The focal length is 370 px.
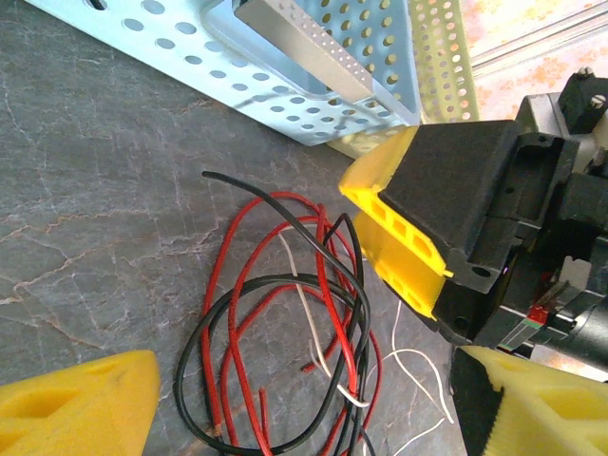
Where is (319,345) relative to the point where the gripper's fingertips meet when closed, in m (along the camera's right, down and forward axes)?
(0.013, 0.044, 0.159)

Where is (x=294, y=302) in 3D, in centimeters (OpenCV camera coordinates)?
(-0.3, 4.7, 24.0)

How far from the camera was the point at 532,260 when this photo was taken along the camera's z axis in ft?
0.422

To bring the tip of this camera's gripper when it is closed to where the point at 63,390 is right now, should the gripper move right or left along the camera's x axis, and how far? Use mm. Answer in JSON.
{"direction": "left", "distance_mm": 47}

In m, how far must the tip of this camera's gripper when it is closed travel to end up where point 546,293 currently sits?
0.081

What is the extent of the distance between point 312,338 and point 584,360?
0.151 metres

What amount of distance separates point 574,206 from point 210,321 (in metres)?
0.152

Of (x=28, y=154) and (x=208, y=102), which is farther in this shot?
(x=208, y=102)

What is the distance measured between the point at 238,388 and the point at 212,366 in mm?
21

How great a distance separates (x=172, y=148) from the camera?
185 millimetres

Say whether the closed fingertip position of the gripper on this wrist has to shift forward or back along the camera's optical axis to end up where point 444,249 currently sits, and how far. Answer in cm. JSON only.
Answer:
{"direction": "forward", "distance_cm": 2.8}

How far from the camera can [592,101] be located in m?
0.162

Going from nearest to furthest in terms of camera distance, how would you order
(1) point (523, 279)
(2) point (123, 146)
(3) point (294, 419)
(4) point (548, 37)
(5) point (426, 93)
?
(1) point (523, 279), (2) point (123, 146), (3) point (294, 419), (5) point (426, 93), (4) point (548, 37)

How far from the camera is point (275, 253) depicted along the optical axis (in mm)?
233

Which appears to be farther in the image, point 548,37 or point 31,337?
point 548,37

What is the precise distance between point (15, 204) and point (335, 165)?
22.6 centimetres

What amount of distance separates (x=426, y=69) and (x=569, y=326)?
41.1 cm

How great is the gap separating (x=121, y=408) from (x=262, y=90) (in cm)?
16.5

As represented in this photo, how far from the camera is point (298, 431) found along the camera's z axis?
0.728 ft

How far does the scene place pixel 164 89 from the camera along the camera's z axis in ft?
0.615

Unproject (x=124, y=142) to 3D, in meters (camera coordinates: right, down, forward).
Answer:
(-0.078, -0.039, 0.166)

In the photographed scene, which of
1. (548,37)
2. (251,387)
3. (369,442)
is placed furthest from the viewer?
(548,37)

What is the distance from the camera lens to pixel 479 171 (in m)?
0.128

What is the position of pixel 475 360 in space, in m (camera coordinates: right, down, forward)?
(0.038, 0.029, 0.081)

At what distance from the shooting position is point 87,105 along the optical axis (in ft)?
0.510

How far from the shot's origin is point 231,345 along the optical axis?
0.598 feet

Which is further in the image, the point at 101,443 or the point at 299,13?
the point at 299,13
